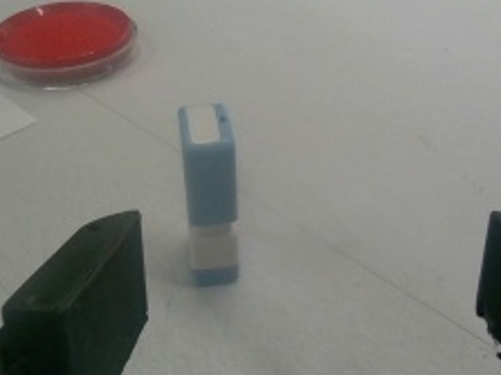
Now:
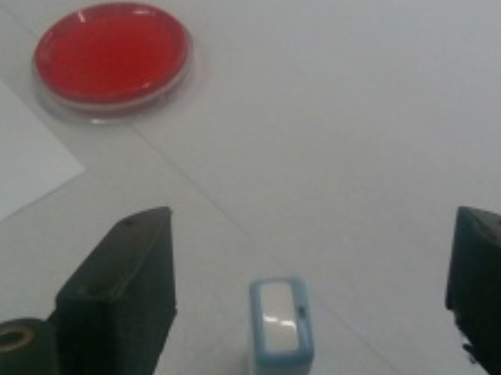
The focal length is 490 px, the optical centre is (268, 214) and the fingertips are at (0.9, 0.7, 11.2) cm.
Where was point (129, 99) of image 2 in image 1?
[78, 64]
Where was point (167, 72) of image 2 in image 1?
[114, 46]
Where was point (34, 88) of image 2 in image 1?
out of view
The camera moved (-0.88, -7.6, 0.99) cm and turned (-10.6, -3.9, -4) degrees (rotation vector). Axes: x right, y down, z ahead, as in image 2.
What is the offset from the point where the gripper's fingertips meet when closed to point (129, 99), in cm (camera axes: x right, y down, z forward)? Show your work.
Same point in image 1: (78, 64)
Lens distortion: small
With the camera's turn undone = (78, 64) rotated by (10.6, 3.9, 4) degrees = (117, -50)
Shift in y = -50 - 99 = -149 px
Pixels from centre = -50 - 214 = -264 px
Depth = (focal length * move down - pixels from centre * move ahead) / shift = (490 * (-7.6) - (-264) * 0.99) / (-149) = (-3724 - (-261.36)) / (-149) = -3462.64 / (-149) = 23.2 cm
Right of the camera = (x - centre x) * depth / focal length = (129 - 268) * 23.2 / 490 = -6.6 cm
Down from the camera = (y - centre y) * depth / focal length = (99 - 214) * 23.2 / 490 = -5.4 cm
From the fingertips = (right, down, depth) - fingertips = (-6.6, -5.4, 23.2) - (0.9, 0.7, 11.2) = (-7.5, -6.1, 12.0) cm
Between the fingers? no
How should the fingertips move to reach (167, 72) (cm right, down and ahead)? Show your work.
Same point in image 1: (114, 46)
Lens distortion: small
With the camera's turn undone = (114, 46) rotated by (10.6, 3.9, 4) degrees = (154, -69)
Shift in y = -69 - 72 = -141 px
Pixels from centre = -69 - 214 = -283 px
Depth = (focal length * move down - pixels from centre * move ahead) / shift = (490 * (-7.6) - (-283) * 0.99) / (-141) = (-3724 - (-280.17)) / (-141) = -3443.83 / (-141) = 24.4 cm
Right of the camera = (x - centre x) * depth / focal length = (167 - 268) * 24.4 / 490 = -5.0 cm
Down from the camera = (y - centre y) * depth / focal length = (72 - 214) * 24.4 / 490 = -7.1 cm
From the fingertips = (right, down, depth) - fingertips = (-5.0, -7.1, 24.4) - (0.9, 0.7, 11.2) = (-5.9, -7.8, 13.2) cm
Between the fingers? no
